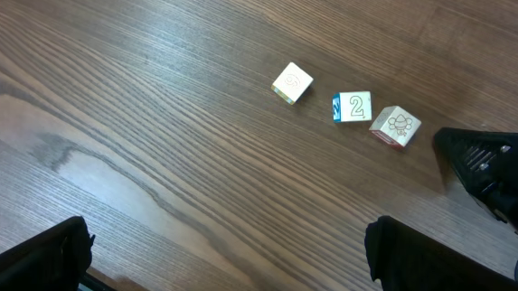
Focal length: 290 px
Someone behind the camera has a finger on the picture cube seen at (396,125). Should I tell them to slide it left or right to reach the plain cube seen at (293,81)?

left

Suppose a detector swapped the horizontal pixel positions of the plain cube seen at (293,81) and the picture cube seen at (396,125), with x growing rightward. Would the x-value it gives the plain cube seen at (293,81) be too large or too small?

too large

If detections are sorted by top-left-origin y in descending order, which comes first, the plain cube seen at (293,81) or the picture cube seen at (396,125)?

the picture cube

